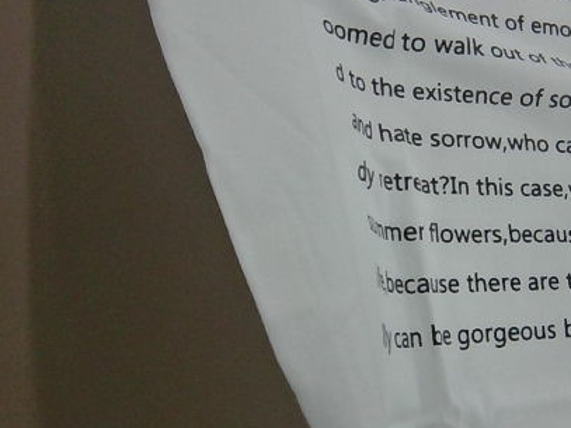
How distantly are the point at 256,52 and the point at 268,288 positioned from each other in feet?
0.266

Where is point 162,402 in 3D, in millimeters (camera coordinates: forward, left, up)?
(253, 46, -71)

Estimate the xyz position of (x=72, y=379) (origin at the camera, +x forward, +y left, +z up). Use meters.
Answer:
(0.247, 0.078, -0.061)

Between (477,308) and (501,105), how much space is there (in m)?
0.100

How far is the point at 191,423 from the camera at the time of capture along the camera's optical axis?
253 millimetres

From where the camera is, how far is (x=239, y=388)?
0.260m

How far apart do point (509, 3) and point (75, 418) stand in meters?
0.275

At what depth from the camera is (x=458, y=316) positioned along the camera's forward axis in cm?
28.5

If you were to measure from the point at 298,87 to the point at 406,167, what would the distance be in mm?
91

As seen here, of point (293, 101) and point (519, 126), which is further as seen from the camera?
point (519, 126)

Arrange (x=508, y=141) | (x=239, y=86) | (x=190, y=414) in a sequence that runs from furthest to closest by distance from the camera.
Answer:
(x=508, y=141) > (x=190, y=414) > (x=239, y=86)

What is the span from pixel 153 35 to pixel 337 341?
0.531ft

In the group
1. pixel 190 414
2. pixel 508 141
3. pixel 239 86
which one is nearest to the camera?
pixel 239 86

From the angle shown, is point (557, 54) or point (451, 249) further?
point (557, 54)

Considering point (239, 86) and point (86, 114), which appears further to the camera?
point (86, 114)

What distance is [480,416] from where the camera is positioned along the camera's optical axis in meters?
0.278

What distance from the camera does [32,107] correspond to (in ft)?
0.860

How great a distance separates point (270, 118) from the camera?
0.212 metres

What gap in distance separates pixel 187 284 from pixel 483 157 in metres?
0.149

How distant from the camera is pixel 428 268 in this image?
0.938 feet

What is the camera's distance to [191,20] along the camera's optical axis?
0.220 m

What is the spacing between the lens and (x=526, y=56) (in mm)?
312

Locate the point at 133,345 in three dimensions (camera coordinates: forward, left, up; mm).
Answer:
(254, 57, -50)
